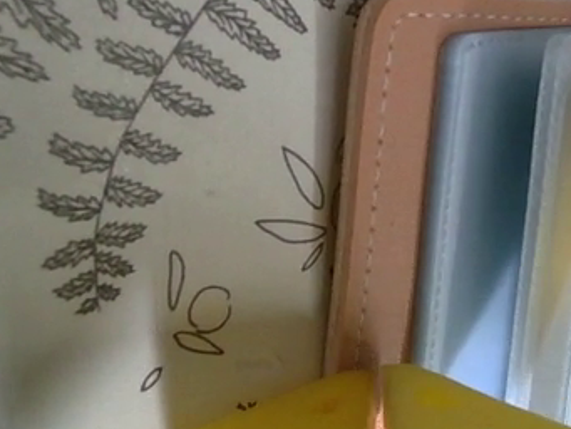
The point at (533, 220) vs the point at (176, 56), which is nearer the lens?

the point at (176, 56)

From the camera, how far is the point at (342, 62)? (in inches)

~3.2 inches

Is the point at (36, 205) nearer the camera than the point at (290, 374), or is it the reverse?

the point at (36, 205)

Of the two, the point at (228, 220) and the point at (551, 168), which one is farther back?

the point at (551, 168)

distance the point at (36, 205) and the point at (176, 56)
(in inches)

~0.8 inches

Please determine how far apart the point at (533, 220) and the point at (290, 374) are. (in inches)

~1.8 inches

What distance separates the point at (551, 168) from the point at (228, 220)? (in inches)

~2.2 inches

